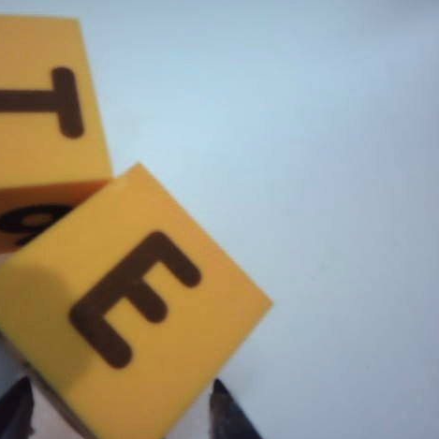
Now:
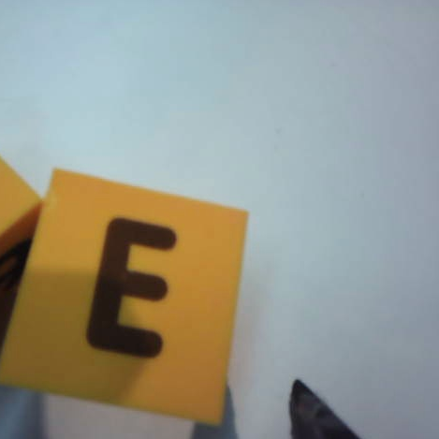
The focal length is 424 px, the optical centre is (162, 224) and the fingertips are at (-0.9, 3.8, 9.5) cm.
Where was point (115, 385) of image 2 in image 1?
[66, 370]
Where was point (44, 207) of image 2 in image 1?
[110, 184]
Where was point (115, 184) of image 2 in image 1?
[177, 205]
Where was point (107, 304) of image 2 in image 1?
[105, 295]
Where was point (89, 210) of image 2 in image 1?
[143, 210]
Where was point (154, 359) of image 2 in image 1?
[114, 371]
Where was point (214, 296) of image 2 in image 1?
[203, 353]
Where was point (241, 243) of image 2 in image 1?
[253, 324]
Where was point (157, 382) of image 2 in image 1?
[105, 393]
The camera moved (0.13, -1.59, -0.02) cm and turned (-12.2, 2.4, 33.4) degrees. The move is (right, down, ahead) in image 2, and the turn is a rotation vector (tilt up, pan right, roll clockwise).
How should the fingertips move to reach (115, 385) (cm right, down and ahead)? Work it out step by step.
Match in image 1: (66, 370)
Lens distortion: small
Corrected for the turn = (66, 370) rotated by (12.2, -2.4, -33.4) degrees = (121, 311)
Disparity in y = 311 - 385 = -74 px
Pixels from centre = 311 - 224 = 87 px
Depth = (focal length * move down - pixels from centre * move ahead) / disparity = (424 * (-1.59) - 87 * (-0.02)) / (-74) = (-674.16 - (-1.74)) / (-74) = -672.42 / (-74) = 9.1 cm
Right of the camera = (x - centre x) * depth / focal length = (115 - 162) * 9.1 / 424 = -1.0 cm
Down from the camera = (y - centre y) * depth / focal length = (385 - 224) * 9.1 / 424 = 3.5 cm
Offset = (right, down, depth) - fingertips = (-1.0, 3.5, 9.1) - (-0.9, 3.8, 9.5) = (-0.1, -0.3, -0.4) cm
Would the fingertips close on that exact spot? yes
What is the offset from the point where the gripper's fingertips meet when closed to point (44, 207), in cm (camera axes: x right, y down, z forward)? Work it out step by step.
Match in image 1: (110, 184)
Lens distortion: small
Corrected for the turn = (110, 184) rotated by (12.2, -2.4, -33.4) degrees = (50, 137)
Disparity in y = 137 - 207 = -70 px
Pixels from centre = 137 - 224 = -87 px
Depth = (focal length * move down - pixels from centre * move ahead) / disparity = (424 * (-1.59) - (-87) * (-0.02)) / (-70) = (-674.16 - 1.74) / (-70) = -675.9 / (-70) = 9.7 cm
Right of the camera = (x - centre x) * depth / focal length = (44 - 162) * 9.7 / 424 = -2.7 cm
Down from the camera = (y - centre y) * depth / focal length = (207 - 224) * 9.7 / 424 = -0.4 cm
Offset = (right, down, depth) - fingertips = (-2.7, -0.4, 9.7) - (-0.9, 3.8, 9.5) = (-1.8, -4.2, 0.2) cm
Would the fingertips close on that exact spot? no
